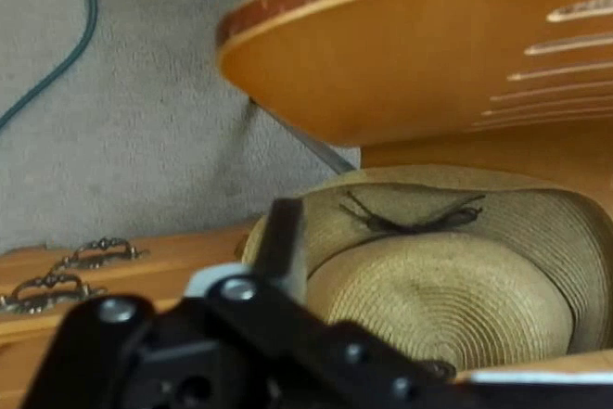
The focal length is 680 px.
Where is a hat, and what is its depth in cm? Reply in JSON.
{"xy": [469, 258], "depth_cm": 47.1}
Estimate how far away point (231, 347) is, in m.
0.108
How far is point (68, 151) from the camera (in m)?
0.940
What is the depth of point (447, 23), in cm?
20.3
